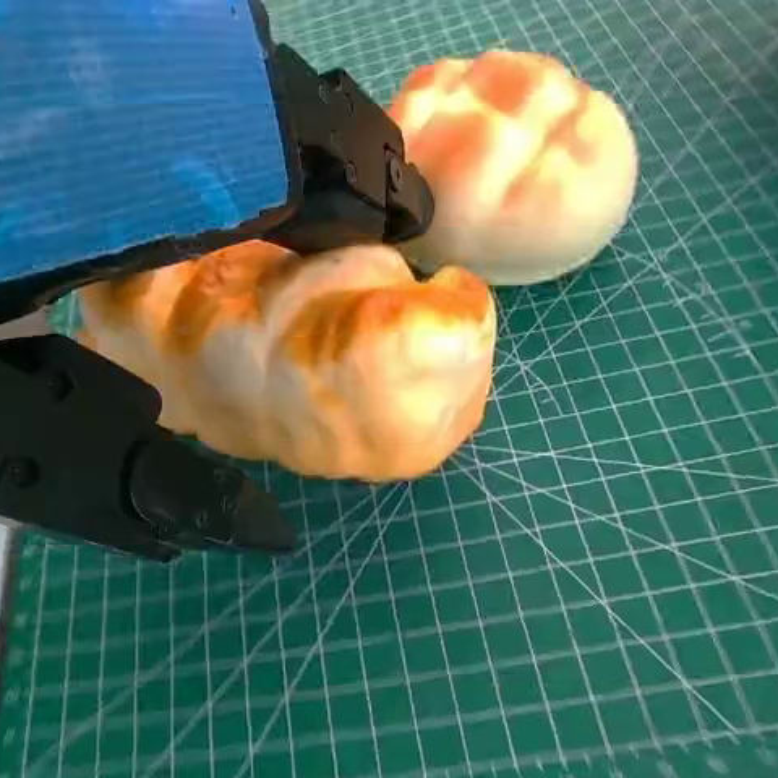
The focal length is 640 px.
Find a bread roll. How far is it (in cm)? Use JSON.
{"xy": [522, 149], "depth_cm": 16.4}
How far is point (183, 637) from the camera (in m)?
0.162
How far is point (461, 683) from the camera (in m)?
0.143
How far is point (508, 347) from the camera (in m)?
0.185
